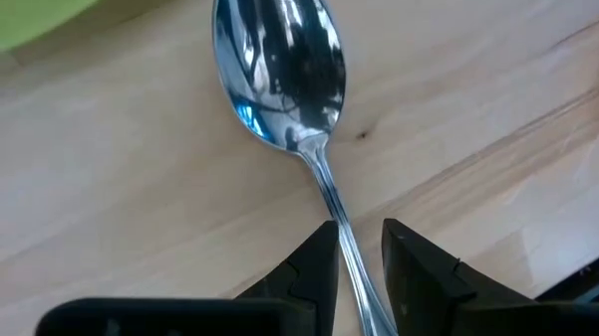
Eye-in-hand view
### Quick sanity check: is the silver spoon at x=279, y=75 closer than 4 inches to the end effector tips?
yes

